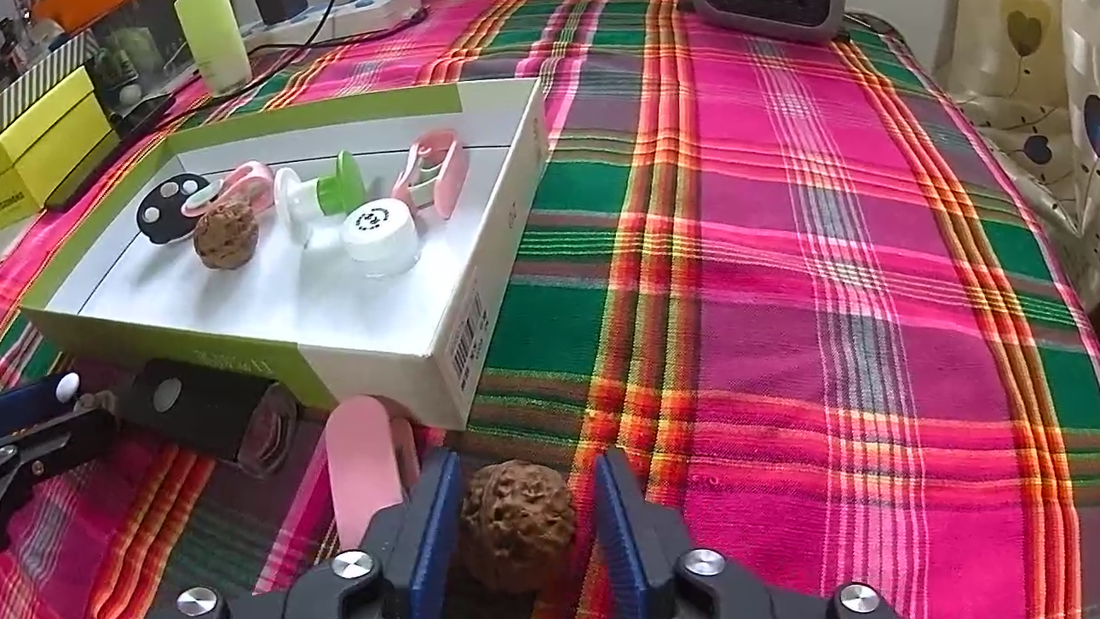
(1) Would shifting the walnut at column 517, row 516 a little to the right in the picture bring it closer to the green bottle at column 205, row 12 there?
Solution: No
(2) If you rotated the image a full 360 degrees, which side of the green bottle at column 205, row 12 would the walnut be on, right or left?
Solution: Right
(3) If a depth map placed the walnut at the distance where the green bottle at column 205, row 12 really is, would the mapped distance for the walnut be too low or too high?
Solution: Too high
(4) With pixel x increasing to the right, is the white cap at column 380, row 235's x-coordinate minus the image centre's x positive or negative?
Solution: Negative
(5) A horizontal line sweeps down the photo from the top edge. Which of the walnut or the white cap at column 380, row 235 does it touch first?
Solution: The white cap
